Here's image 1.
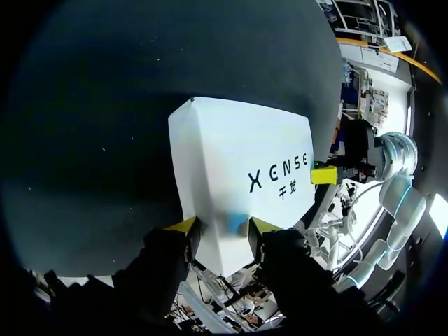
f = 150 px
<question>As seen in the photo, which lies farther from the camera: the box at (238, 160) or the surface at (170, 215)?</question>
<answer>surface at (170, 215)</answer>
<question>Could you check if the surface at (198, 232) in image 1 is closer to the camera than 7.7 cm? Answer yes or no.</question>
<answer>no</answer>
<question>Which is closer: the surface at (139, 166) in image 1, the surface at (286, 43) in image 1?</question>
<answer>surface at (139, 166) in image 1</answer>
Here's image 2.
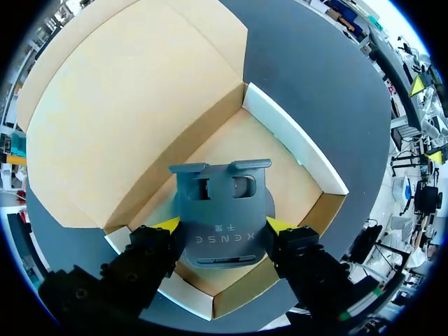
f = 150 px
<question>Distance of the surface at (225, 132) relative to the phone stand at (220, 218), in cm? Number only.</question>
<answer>8.5</answer>
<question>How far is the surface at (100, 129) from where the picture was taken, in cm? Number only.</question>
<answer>7.1</answer>
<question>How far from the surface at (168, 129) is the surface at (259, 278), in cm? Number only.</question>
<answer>15.8</answer>
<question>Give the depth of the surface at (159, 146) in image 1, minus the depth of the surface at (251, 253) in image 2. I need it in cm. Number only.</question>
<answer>3.7</answer>
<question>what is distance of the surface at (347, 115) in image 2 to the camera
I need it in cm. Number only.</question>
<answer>15.6</answer>
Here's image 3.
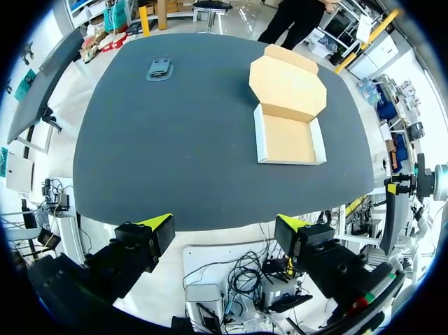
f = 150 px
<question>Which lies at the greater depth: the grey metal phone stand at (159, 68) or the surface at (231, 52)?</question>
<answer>surface at (231, 52)</answer>
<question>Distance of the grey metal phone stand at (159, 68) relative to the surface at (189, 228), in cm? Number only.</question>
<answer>43.8</answer>
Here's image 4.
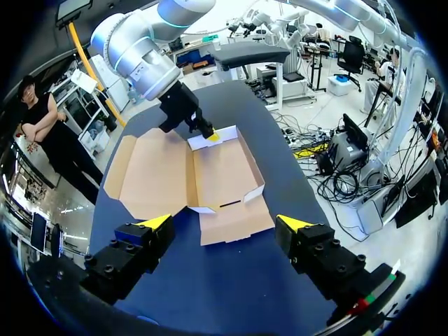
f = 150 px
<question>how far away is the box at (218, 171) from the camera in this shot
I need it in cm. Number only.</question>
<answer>35.0</answer>
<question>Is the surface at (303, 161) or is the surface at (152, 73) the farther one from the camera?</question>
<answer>surface at (303, 161)</answer>
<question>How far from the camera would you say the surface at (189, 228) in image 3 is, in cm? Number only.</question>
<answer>28.5</answer>
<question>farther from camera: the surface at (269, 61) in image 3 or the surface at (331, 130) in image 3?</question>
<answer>surface at (331, 130) in image 3</answer>
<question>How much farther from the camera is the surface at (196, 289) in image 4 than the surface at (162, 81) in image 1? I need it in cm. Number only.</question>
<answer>10.0</answer>
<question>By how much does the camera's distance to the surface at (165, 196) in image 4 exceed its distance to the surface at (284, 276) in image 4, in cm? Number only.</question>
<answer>8.2</answer>
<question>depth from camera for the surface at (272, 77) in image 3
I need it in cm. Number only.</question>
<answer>31.0</answer>
